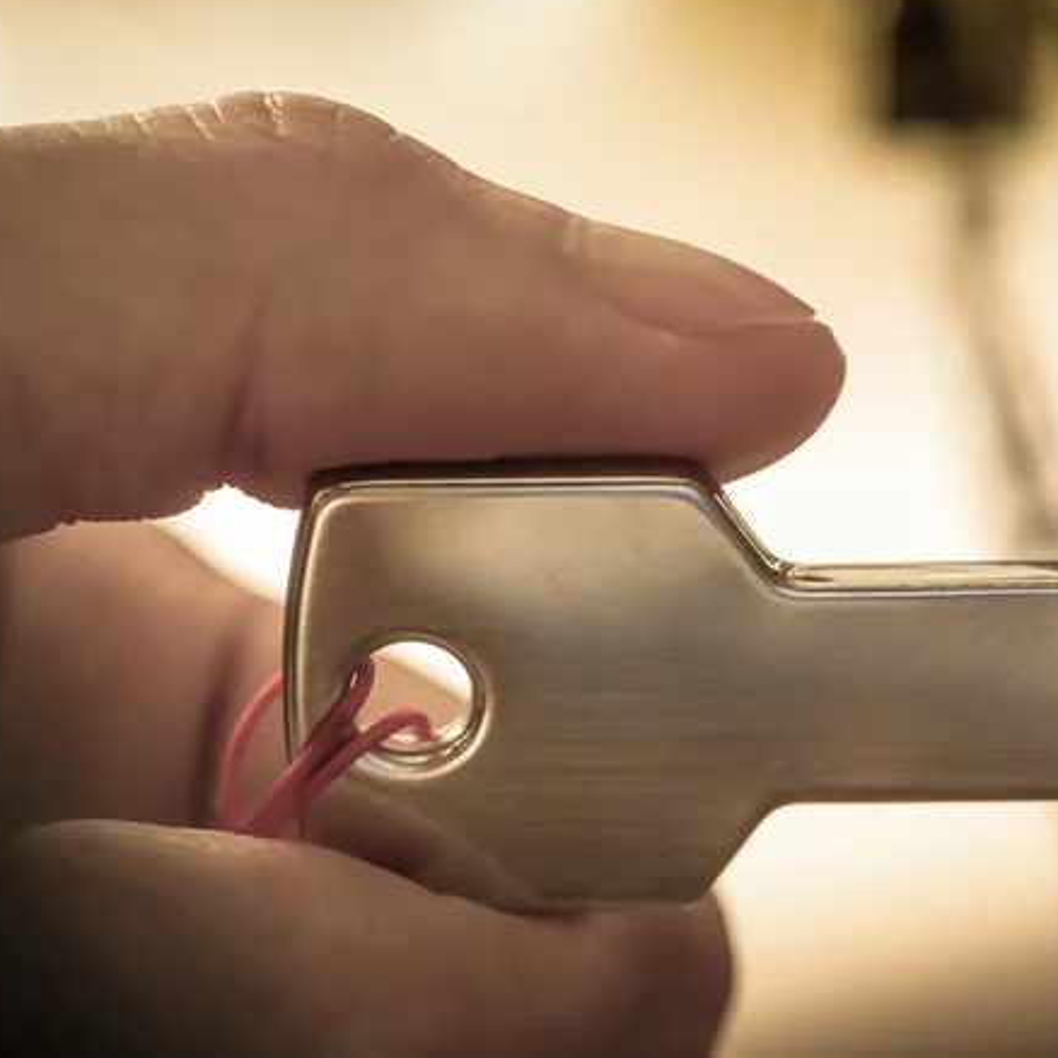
| the key-shaped usb drive at pixel <713, 672> z-depth | 137mm. |
| the pink cord at pixel <310, 759> z-depth | 141mm. |
| the surface at <728, 436> z-depth | 148mm. |
